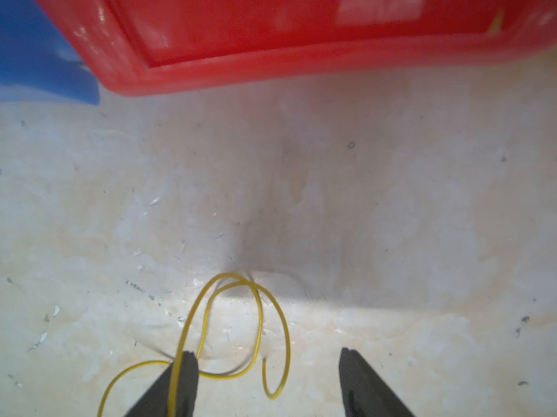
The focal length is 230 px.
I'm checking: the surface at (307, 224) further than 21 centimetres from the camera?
no

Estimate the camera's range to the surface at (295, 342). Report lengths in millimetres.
119 millimetres

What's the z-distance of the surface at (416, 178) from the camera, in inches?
4.0 inches

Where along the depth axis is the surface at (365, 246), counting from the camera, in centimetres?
10.7 centimetres

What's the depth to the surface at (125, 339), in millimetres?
122 millimetres

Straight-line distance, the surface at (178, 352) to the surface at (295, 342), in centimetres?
5.9 centimetres

